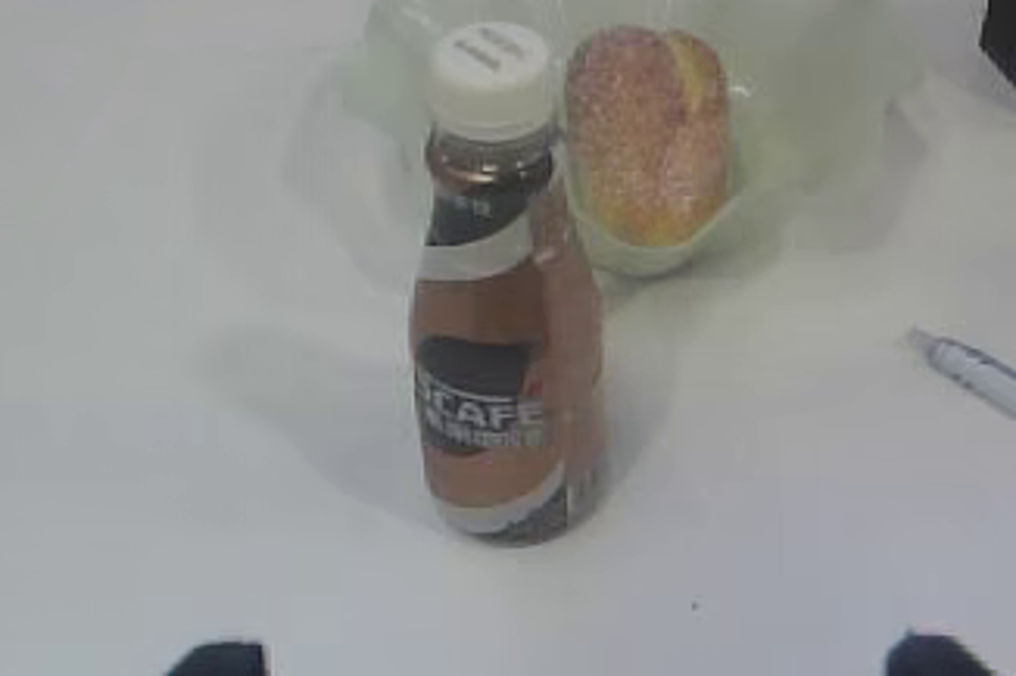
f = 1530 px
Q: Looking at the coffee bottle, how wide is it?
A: 0.049 m
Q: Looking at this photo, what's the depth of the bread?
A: 0.554 m
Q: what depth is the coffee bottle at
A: 0.417 m
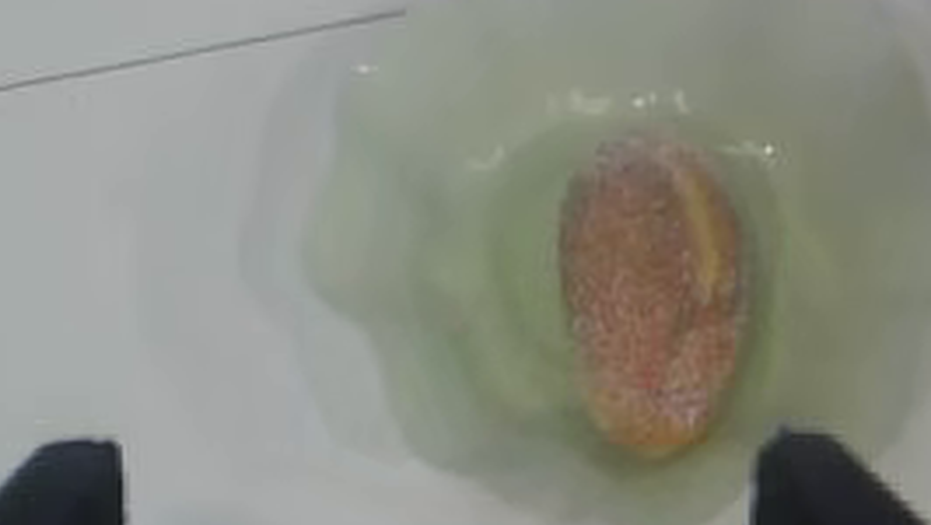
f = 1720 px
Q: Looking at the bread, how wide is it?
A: 0.058 m
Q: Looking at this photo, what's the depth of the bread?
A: 0.550 m
